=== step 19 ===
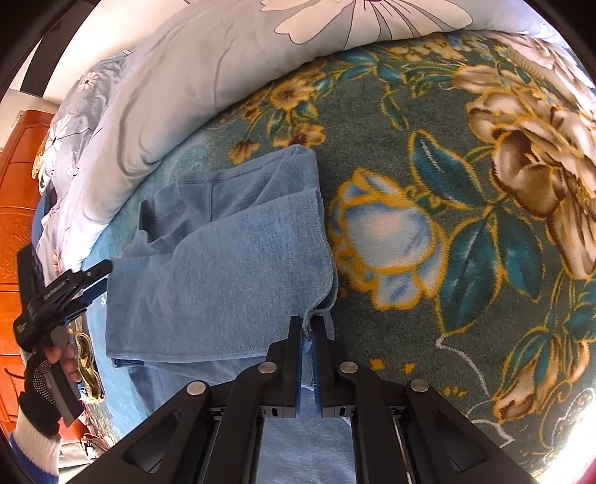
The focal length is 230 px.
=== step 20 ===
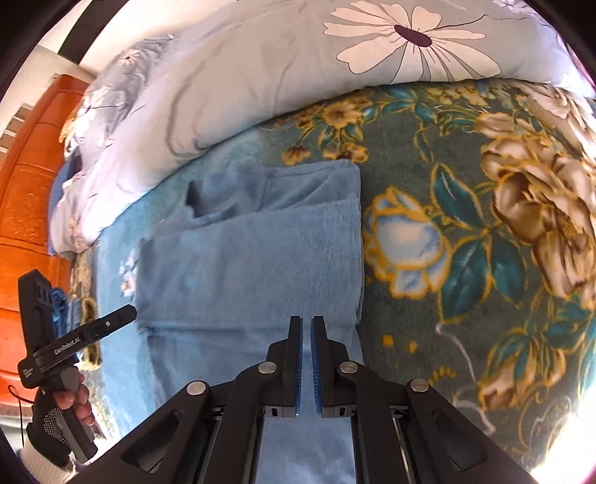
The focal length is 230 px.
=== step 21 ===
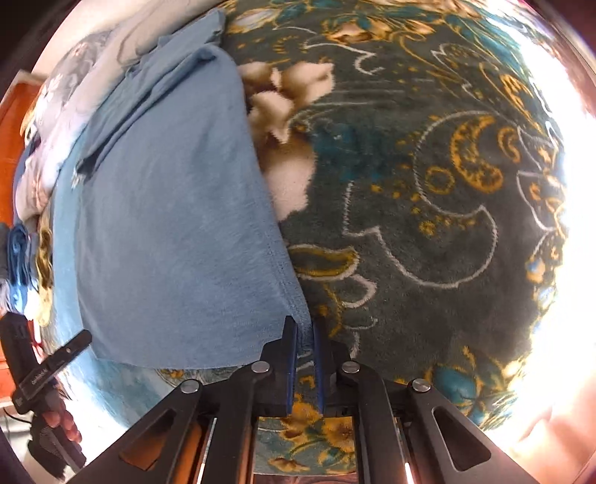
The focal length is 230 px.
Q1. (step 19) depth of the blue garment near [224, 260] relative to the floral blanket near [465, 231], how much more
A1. 41 millimeters

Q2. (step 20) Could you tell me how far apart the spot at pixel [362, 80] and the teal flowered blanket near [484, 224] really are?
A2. 178 millimeters

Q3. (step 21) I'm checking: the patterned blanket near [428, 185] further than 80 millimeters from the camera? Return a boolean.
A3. true

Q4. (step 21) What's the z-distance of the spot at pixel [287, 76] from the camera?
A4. 125 millimeters

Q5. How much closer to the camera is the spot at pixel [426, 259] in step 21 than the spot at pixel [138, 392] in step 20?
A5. 172 millimeters

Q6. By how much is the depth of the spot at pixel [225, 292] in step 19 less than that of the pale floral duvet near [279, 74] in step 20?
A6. 44 millimeters

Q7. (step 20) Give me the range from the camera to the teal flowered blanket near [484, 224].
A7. 136 millimeters

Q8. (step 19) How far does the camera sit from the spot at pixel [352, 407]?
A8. 63 millimeters

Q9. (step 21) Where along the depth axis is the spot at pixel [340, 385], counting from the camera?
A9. 72 millimeters

